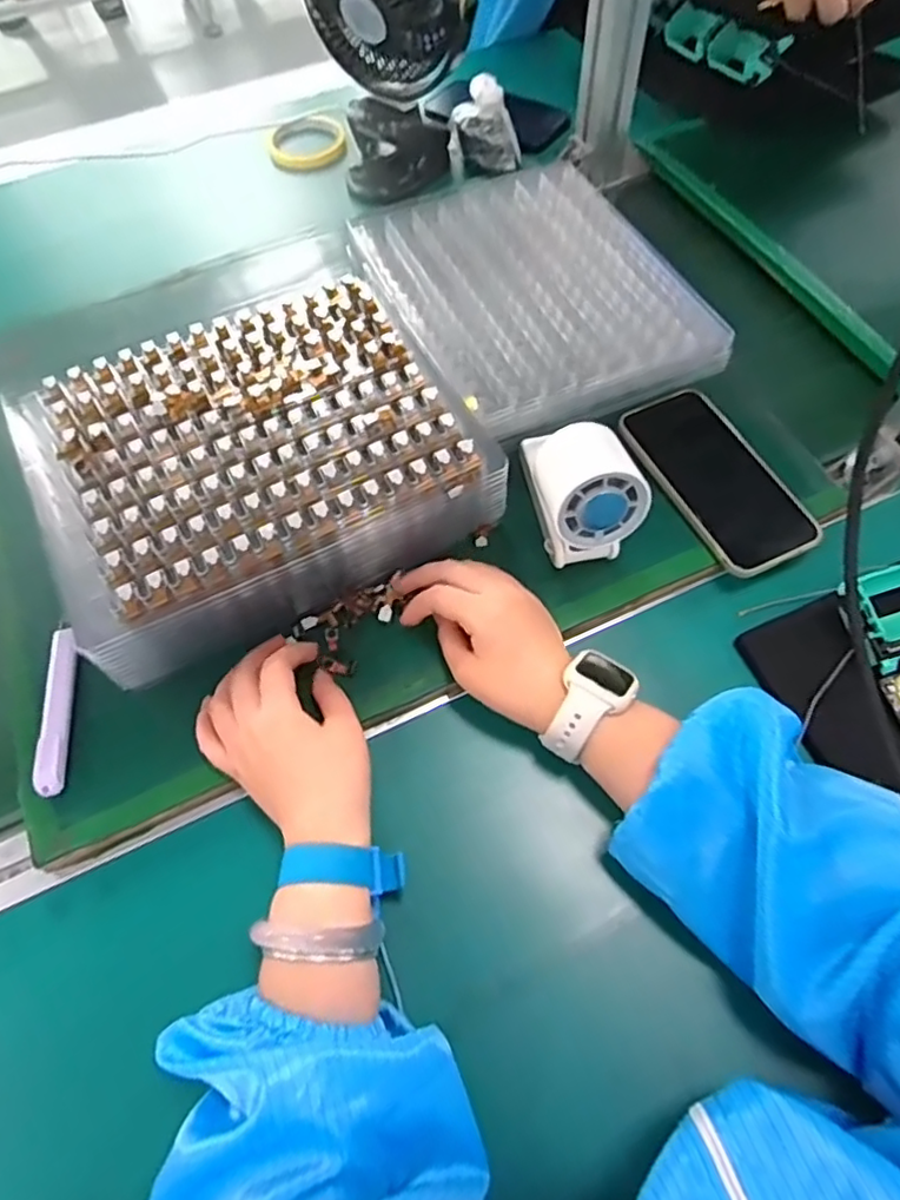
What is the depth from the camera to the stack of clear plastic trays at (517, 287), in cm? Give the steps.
Opposite edges: (349, 228), (730, 357)
Physical span parallel to the image plane ≈ 34.9 cm
Span in pixels = √((730 − 349)² + (357 − 228)²) = 402 px
Focal length ≈ 700 px
Depth = focal length × physical span ÷ span in pixels = 700 × 34.9 ÷ 402 = 60.8 cm
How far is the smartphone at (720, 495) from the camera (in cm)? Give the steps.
Opposite edges: (652, 402), (789, 561)
Physical span parallel to the image plane ≈ 15.5 cm
Span in pixels = √((789 − 652)² + (561 − 402)²) = 210 px
Depth = focal length × physical span ÷ span in pixels = 700 × 15.5 ÷ 210 = 51.7 cm
